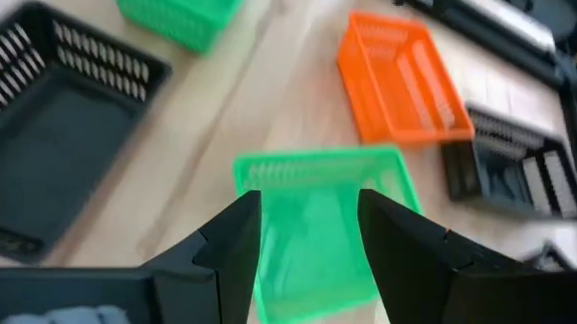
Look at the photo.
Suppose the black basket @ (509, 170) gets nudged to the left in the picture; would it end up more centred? yes
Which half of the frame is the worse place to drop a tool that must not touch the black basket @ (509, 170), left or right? right
